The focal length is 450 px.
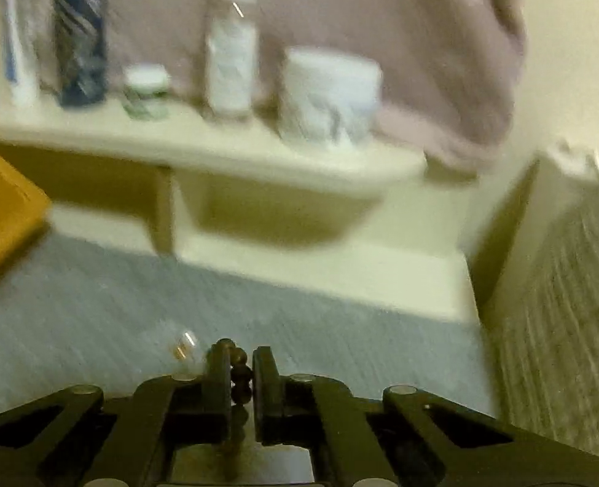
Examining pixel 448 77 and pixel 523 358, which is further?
pixel 448 77

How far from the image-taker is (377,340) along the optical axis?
288mm

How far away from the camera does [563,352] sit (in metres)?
0.217

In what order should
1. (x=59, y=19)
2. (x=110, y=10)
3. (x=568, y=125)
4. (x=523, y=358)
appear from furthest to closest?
1. (x=568, y=125)
2. (x=110, y=10)
3. (x=59, y=19)
4. (x=523, y=358)

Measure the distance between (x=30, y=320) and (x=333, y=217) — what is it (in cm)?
25.3

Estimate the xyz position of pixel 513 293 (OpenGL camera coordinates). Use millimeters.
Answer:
(194, -44, -381)

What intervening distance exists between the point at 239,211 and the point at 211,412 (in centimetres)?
32.1

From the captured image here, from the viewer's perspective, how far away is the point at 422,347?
11.33 inches

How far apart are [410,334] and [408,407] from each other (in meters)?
0.224

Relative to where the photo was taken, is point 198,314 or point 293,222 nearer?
point 198,314

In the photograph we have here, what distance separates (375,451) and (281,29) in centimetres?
30.0

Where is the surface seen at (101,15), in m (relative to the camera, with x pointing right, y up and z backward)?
(-0.144, 0.172, -0.289)

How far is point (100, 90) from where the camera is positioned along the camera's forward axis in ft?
1.045

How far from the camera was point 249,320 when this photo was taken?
0.288 m

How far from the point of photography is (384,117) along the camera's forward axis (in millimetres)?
318

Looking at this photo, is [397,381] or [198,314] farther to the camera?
[198,314]

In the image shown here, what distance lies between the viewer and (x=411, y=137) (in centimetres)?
32.0

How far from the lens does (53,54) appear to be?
0.316 m

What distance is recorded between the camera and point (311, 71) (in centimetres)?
26.4

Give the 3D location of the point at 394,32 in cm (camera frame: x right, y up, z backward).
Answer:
(6.9, 14.6, -29.3)

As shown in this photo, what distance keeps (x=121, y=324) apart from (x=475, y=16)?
311mm

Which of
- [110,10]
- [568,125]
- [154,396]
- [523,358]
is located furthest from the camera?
[568,125]

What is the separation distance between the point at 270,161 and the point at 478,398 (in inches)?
7.57
